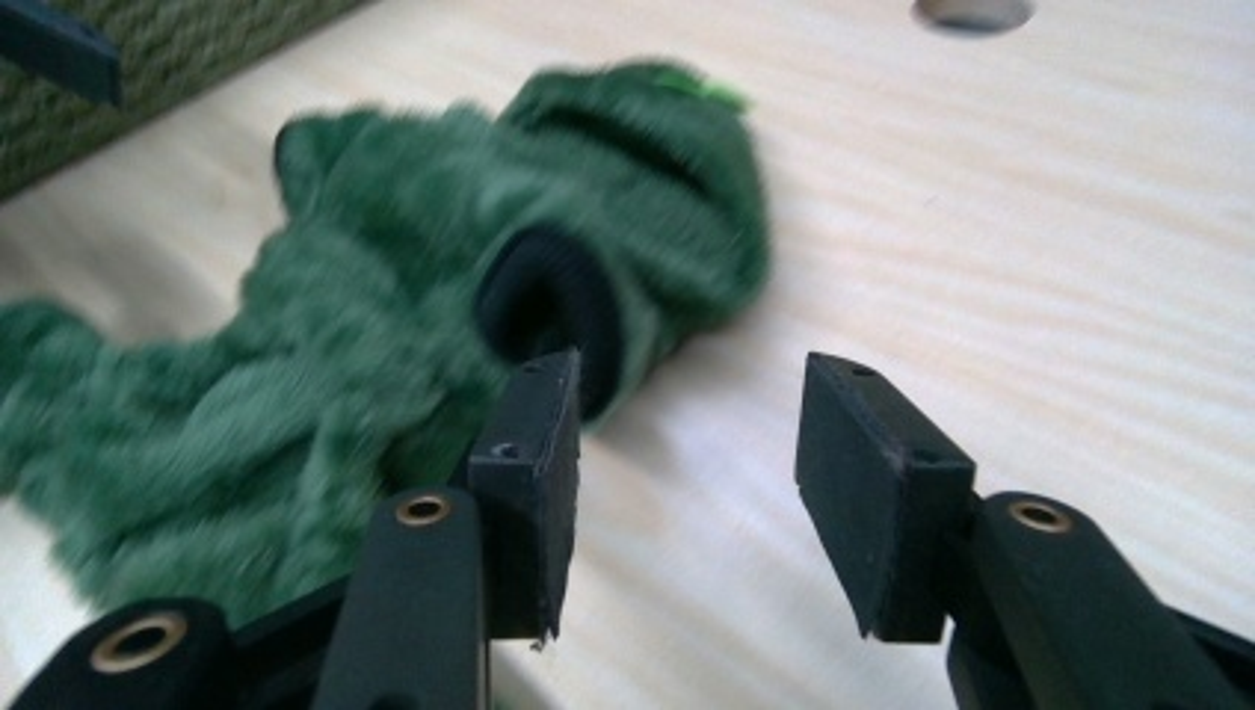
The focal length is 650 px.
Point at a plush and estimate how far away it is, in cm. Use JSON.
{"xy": [525, 232], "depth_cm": 13.6}
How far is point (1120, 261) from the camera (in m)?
0.20
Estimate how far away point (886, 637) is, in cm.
7.6
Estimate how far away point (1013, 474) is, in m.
0.17
